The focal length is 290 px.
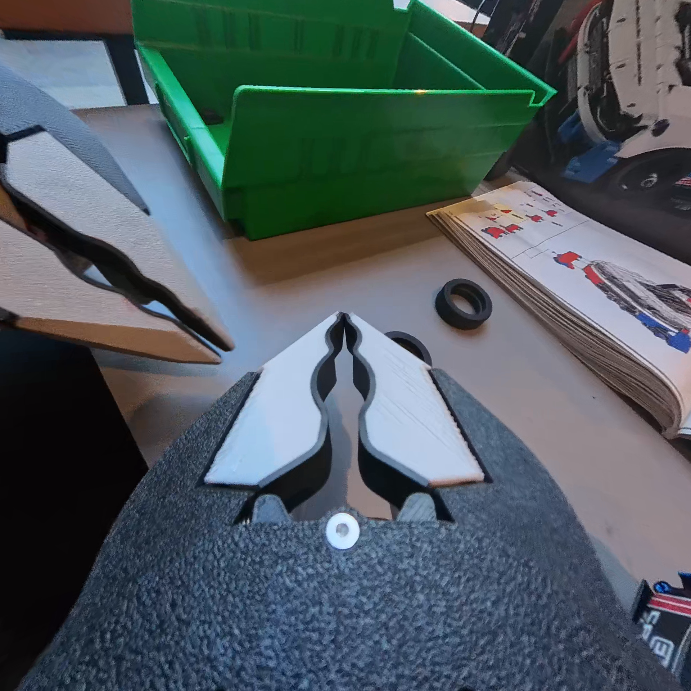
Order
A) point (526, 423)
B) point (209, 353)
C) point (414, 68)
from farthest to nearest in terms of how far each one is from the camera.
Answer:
1. point (414, 68)
2. point (526, 423)
3. point (209, 353)

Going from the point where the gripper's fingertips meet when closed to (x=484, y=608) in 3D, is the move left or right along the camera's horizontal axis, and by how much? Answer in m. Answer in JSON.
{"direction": "right", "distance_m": 0.021}

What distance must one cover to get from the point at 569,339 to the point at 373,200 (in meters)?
0.203

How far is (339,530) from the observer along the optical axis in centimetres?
5.5

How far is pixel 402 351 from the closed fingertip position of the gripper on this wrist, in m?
0.054

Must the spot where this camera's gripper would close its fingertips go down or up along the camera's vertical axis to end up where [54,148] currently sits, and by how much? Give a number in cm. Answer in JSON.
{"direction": "up", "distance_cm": 5.8}

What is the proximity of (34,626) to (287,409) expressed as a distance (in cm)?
16.2

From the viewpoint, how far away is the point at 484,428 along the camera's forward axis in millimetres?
77

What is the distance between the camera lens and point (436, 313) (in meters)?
0.233

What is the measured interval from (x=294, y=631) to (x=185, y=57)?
0.395 metres

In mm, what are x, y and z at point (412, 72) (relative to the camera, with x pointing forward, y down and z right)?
(347, -327, 80)

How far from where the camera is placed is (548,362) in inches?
9.13

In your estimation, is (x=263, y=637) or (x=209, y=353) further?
(x=209, y=353)

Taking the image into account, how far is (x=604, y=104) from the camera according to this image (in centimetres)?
30.8

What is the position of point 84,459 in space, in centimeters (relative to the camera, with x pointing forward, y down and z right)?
(14.7, 5.8, -13.2)

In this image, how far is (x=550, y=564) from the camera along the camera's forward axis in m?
0.051

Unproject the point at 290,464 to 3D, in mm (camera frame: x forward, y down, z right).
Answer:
(67, 28, -13)

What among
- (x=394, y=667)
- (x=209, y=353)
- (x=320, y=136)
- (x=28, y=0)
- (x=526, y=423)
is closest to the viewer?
(x=394, y=667)

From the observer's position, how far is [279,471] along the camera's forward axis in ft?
0.216

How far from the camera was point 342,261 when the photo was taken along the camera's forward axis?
24.0cm

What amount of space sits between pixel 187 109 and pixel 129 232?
0.531ft

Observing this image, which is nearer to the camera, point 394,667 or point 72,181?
point 394,667

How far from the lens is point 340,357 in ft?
0.639

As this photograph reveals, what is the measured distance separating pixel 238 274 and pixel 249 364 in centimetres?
7.4

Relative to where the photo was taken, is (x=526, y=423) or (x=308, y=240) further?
(x=308, y=240)

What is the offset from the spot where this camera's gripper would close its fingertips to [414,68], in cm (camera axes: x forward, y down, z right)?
(19.0, -31.3, 8.2)

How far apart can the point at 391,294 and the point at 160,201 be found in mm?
199
